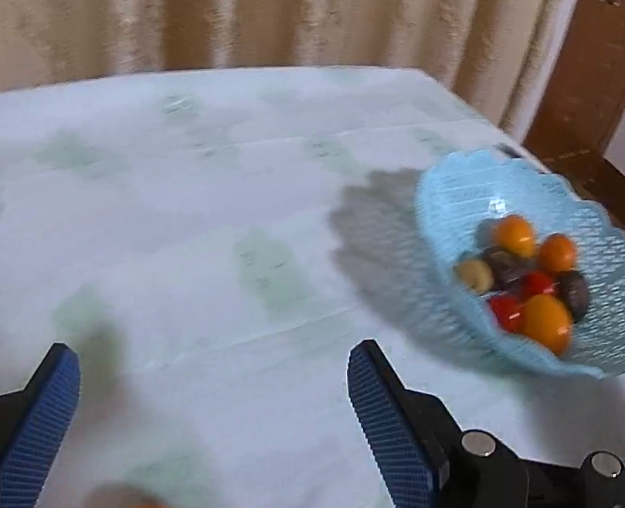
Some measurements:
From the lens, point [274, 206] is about 35.4 centimeters away.
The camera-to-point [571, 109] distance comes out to 162.3 centimeters.
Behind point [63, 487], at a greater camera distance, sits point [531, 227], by 17.7 centimeters.
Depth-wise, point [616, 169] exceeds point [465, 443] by 202.7 centimeters.
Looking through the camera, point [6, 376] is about 20.6 centimeters away.
